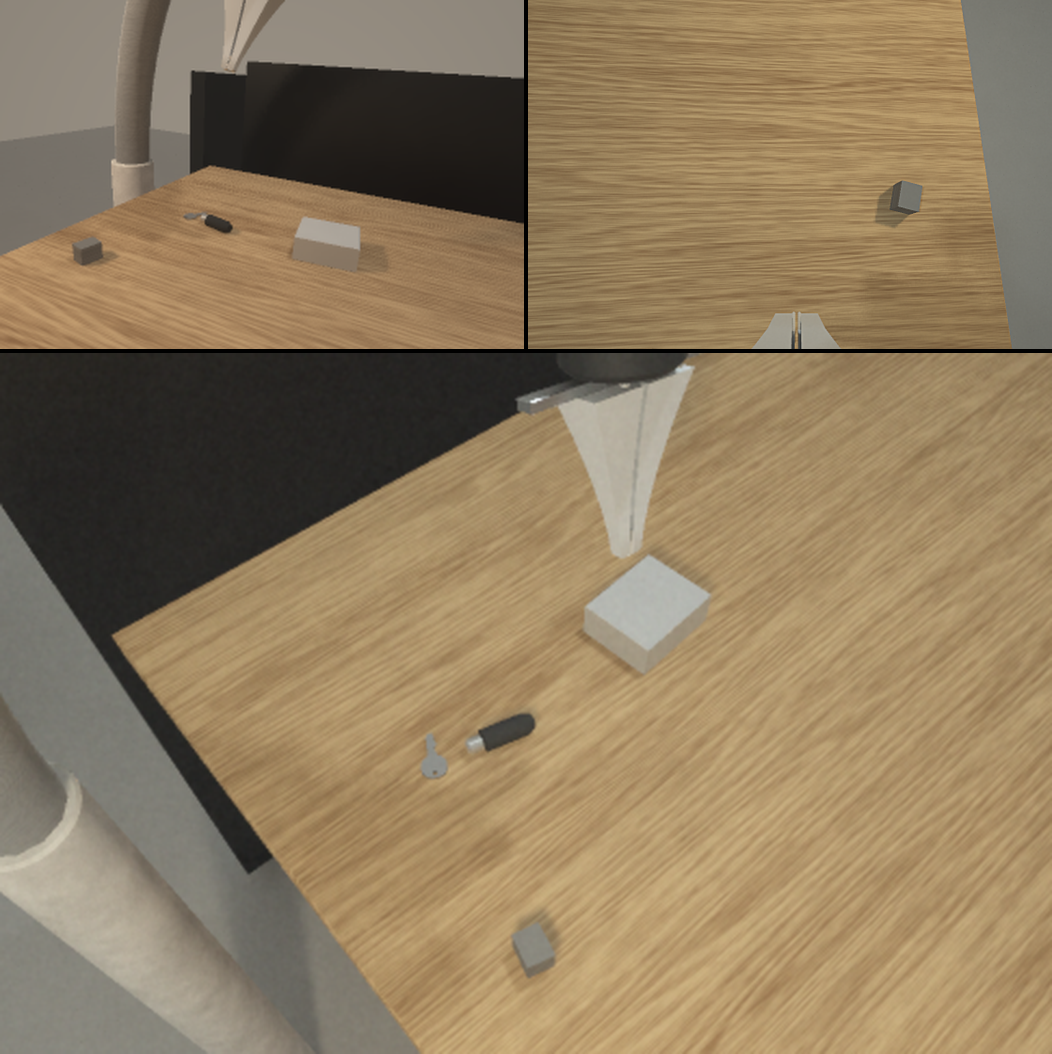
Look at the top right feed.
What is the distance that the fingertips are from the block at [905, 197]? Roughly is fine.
Roughly 0.25 meters
